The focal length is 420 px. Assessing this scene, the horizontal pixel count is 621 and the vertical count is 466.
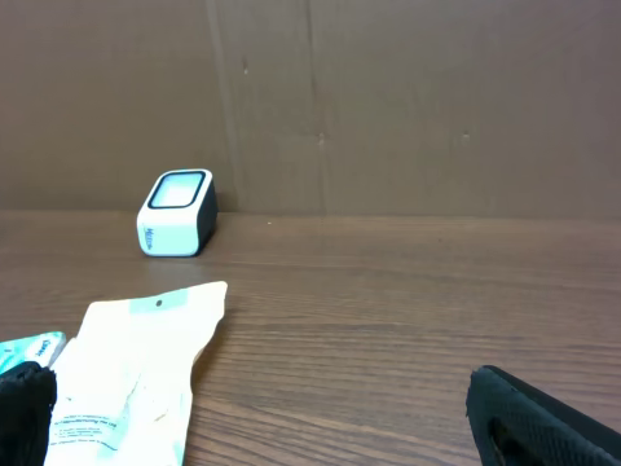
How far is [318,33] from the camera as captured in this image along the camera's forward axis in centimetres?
55.1

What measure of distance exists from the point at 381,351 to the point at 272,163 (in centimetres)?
36.8

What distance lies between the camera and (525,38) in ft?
1.64

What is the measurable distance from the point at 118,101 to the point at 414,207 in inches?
20.17

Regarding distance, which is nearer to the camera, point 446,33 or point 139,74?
point 446,33

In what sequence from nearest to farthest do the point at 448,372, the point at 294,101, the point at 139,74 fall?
the point at 448,372 < the point at 294,101 < the point at 139,74

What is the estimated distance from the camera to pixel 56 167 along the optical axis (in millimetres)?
792

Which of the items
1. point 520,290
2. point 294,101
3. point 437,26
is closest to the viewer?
point 520,290

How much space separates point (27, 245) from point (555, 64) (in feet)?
2.59

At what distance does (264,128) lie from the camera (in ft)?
2.06

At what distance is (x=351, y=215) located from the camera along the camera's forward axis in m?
0.65

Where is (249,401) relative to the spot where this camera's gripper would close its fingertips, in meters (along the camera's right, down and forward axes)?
(-0.040, 0.100, 0.236)

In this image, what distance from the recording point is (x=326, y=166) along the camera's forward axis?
0.63 m

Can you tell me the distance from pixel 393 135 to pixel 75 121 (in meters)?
0.56

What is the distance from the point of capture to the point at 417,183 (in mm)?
605

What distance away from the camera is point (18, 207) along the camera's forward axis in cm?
88.4

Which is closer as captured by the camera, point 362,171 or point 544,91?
point 544,91

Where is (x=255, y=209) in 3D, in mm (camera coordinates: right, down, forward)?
(-93, -40, 695)

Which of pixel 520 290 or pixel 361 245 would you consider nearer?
pixel 520 290

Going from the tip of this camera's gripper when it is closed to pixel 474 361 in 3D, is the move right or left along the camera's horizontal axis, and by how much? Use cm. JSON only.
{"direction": "right", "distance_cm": 14.2}

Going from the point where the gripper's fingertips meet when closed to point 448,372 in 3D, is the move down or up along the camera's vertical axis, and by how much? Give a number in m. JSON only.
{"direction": "down", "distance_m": 0.077}

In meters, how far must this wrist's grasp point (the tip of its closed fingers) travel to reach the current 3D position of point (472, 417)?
0.05

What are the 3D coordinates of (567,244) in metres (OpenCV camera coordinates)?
(0.297, 0.013, 0.516)

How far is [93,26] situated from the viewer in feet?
2.08

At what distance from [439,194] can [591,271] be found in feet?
0.67

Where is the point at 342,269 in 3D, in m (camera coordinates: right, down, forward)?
(0.036, 0.044, 0.503)

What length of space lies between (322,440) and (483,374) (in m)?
0.23
